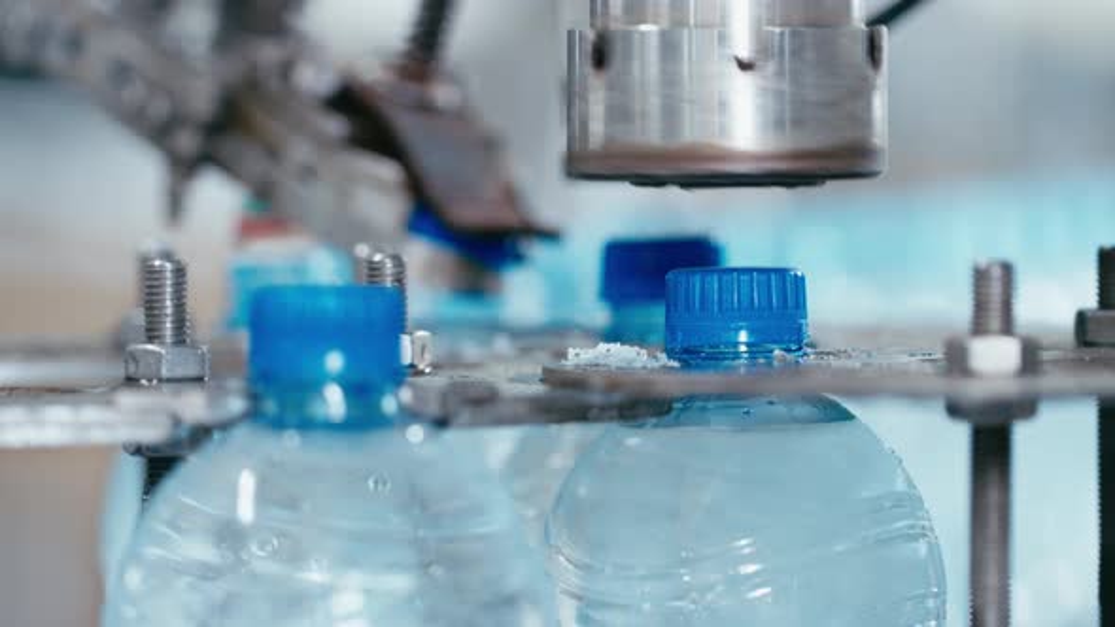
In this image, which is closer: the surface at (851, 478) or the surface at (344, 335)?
The surface at (344, 335)

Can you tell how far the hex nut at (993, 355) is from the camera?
22.8 inches

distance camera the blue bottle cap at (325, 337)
22.5 inches

